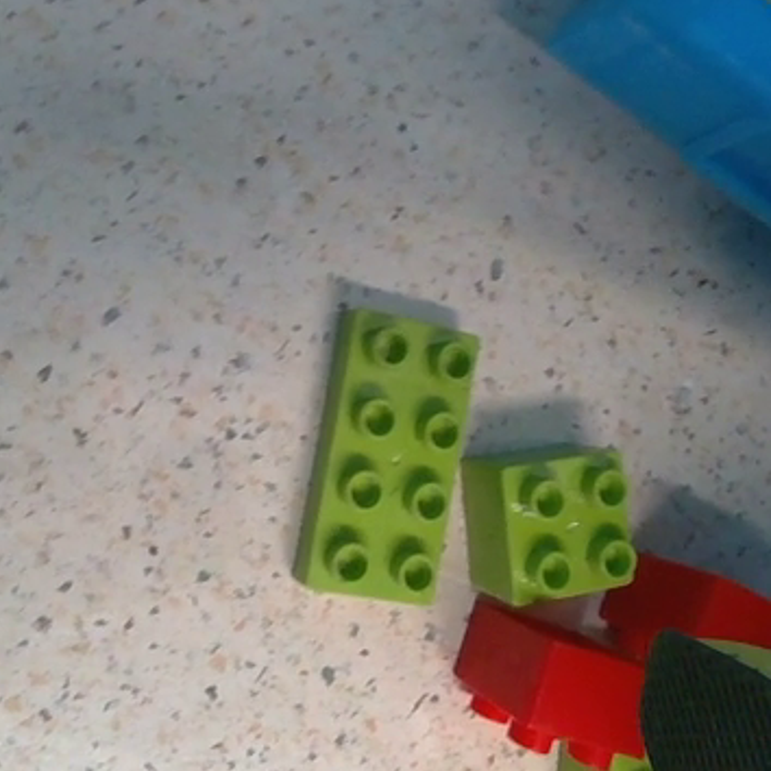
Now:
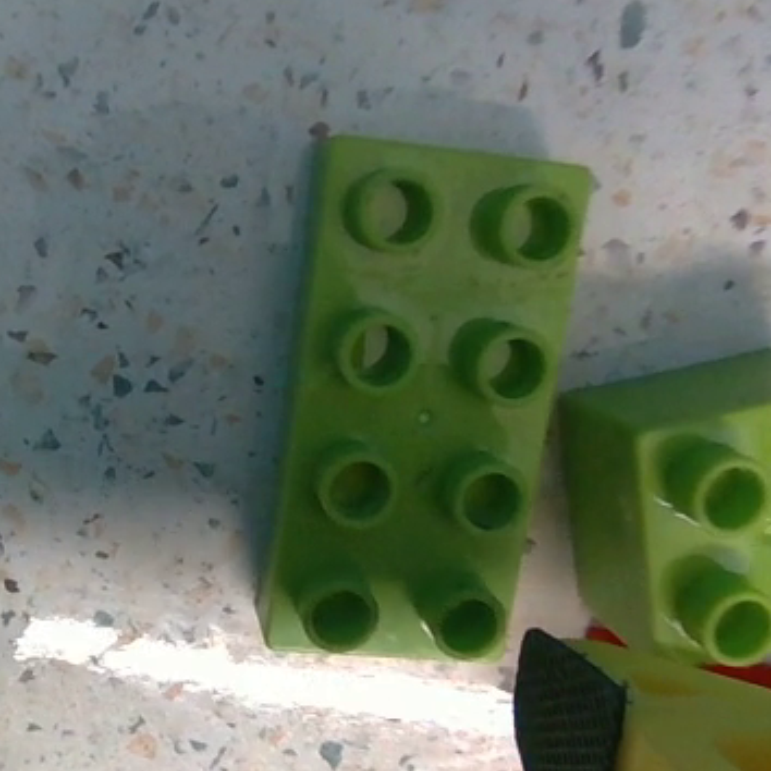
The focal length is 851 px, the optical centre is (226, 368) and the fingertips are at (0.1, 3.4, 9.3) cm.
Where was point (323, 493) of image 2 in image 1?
[347, 491]
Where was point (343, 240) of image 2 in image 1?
[362, 358]
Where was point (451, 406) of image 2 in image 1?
[413, 449]
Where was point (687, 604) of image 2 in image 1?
[529, 563]
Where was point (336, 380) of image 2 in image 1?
[356, 430]
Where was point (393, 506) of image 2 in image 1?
[381, 502]
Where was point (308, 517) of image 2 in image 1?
[338, 504]
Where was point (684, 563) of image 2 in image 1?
[528, 542]
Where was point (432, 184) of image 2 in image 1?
[406, 335]
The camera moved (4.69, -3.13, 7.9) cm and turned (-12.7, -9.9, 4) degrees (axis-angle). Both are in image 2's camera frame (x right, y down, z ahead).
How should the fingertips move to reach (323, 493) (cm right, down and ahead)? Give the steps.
In image 1: (347, 491)
Lens distortion: small
Without the rotation = (347, 491) rotated by (12.7, 9.9, -4) degrees = (504, 288)
Parallax in y = 288 - 493 = -205 px
Pixels from centre = 288 - 368 = -80 px
Depth = (focal length · move down - pixels from centre · move ahead) / parallax = (851 · (-3.13) - (-80) · 7.9) / (-205) = (-2663.63 - (-632)) / (-205) = -2031.63 / (-205) = 9.9 cm
Right of the camera = (x - centre x) · depth / focal length = (323 - 226) · 9.9 / 851 = 1.1 cm
Down from the camera = (y - centre y) · depth / focal length = (493 - 368) · 9.9 / 851 = 1.5 cm
From the fingertips = (right, down, depth) - fingertips = (1.1, 1.5, 9.9) - (0.1, 3.4, 9.3) = (1.0, -1.9, 0.6) cm
Between the fingers? maybe
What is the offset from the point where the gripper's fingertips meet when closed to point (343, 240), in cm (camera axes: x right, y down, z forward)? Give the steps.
In image 1: (362, 358)
Lens distortion: small
Without the rotation = (362, 358) rotated by (12.7, 9.9, -4) degrees = (518, 145)
Parallax in x = 518 - 343 = 175 px
Pixels from centre = 518 - 226 = 292 px
Depth = (focal length · move right - pixels from centre · move ahead) / parallax = (851 · 4.69 - 292 · 7.9) / 175 = (3991.19 - 2306.8) / 175 = 1684.39 / 175 = 9.6 cm
Right of the camera = (x - centre x) · depth / focal length = (343 - 226) · 9.6 / 851 = 1.3 cm
Down from the camera = (y - centre y) · depth / focal length = (240 - 368) · 9.6 / 851 = -1.4 cm
From the fingertips = (right, down, depth) - fingertips = (1.3, -1.4, 9.6) - (0.1, 3.4, 9.3) = (1.2, -4.8, 0.3) cm
Between the fingers? no
